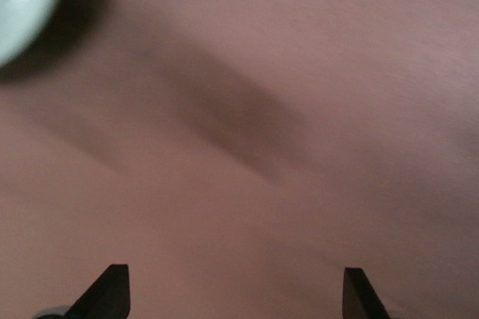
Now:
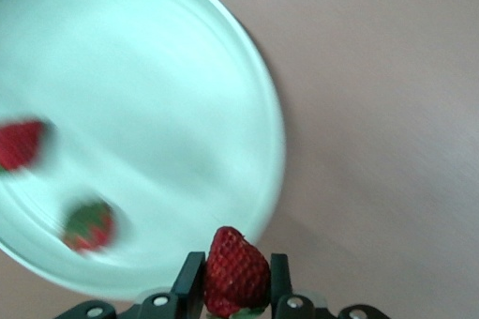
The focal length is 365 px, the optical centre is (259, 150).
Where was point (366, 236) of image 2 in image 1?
out of view
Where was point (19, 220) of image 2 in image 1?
out of view
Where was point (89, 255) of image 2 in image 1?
out of view
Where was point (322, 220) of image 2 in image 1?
out of view
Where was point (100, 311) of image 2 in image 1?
on the gripper
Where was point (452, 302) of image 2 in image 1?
[354, 64]
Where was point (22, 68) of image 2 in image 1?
out of view
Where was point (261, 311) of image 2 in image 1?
moved
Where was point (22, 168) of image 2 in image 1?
out of view
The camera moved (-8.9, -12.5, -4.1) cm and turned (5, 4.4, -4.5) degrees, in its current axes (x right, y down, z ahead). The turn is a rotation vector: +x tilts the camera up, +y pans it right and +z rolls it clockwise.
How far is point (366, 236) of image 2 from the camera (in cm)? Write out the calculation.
Match in image 1: out of view, so can't triangulate
Estimated depth ≈ 22.9 cm
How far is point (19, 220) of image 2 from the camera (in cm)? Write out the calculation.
Match in image 1: out of view, so can't triangulate
Estimated depth ≈ 22.9 cm
